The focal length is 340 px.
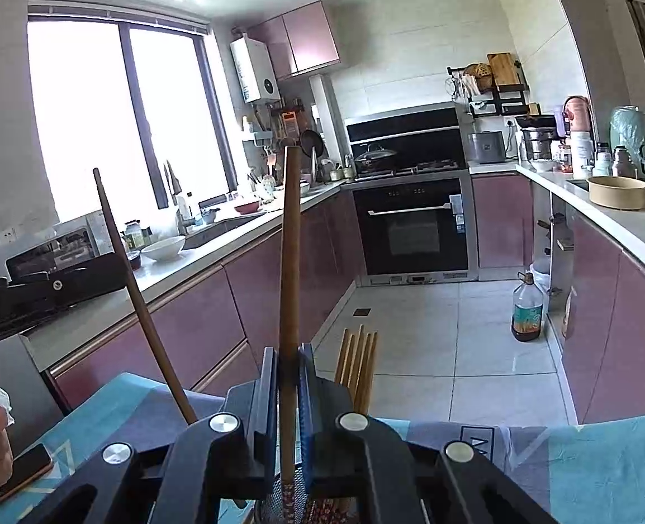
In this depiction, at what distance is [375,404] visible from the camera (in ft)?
4.56

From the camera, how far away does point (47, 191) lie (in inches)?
39.84

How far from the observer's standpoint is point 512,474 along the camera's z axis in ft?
0.84

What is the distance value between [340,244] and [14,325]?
231.5 centimetres

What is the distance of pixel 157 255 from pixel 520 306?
1632mm

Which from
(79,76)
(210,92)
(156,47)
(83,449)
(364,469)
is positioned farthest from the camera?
(210,92)

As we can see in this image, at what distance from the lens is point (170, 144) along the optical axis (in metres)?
1.86

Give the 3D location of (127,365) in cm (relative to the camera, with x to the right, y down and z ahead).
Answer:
(-50.8, 27.3, 76.6)

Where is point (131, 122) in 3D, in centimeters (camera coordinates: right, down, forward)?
(-102.3, -78.5, 155.9)

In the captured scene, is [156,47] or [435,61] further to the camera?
[435,61]

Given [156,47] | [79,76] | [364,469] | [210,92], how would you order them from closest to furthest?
1. [364,469]
2. [79,76]
3. [156,47]
4. [210,92]

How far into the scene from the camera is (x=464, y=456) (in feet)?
0.21

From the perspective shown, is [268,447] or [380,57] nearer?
[268,447]

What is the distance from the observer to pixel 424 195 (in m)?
2.17

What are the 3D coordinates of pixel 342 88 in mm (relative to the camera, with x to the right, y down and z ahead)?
(199, -1438, 2596)

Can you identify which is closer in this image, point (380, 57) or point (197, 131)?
point (197, 131)

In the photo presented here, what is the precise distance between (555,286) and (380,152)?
1.48m

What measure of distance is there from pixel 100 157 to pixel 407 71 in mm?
2246

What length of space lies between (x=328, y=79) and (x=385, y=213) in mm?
1268

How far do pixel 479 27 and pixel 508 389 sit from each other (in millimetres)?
2494

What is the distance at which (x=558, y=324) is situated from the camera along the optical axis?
53.21 inches

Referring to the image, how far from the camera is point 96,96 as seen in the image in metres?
1.32

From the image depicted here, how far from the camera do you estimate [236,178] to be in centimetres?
239.0
